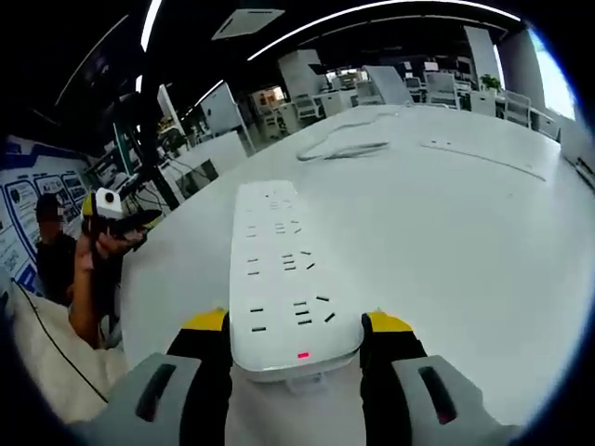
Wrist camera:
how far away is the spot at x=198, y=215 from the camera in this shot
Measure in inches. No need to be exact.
14 inches
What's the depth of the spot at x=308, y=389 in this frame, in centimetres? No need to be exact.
9 centimetres
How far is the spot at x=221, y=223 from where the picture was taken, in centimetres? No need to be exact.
29 centimetres
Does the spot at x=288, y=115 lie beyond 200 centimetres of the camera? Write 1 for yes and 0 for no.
1
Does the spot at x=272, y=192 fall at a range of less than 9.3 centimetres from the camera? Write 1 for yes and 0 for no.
0
